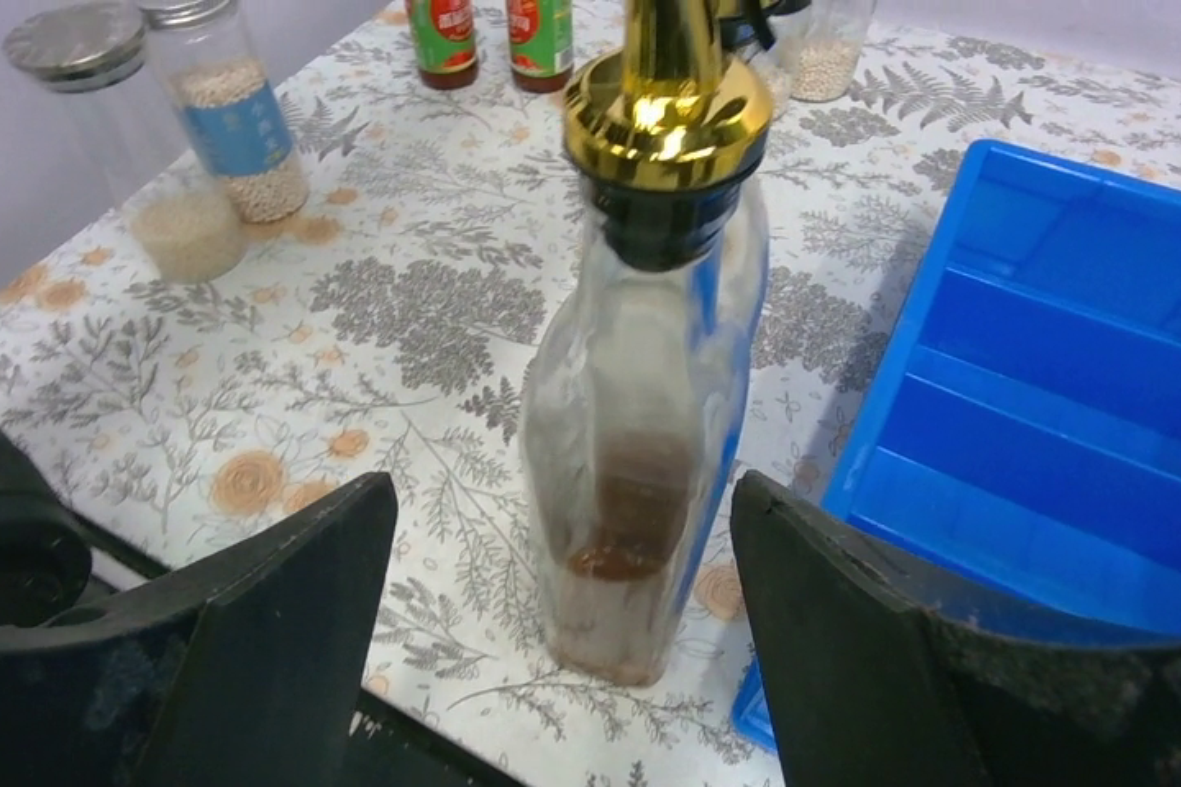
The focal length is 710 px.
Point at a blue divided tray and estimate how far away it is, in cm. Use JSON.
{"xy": [1045, 463], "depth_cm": 32.0}
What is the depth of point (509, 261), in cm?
47.3
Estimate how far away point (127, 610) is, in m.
0.078
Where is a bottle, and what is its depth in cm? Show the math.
Position in the image: (548, 45)
Endpoints: (510, 47), (571, 45)
Span in pixels = √((571 - 510)² + (47 - 45)²) = 61 px
Actual span ≈ 4.8 cm
Distance from the camera = focal length · actual span / span in pixels = 710 · 4.8 / 61 = 55.9 cm
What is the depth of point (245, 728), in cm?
8.3
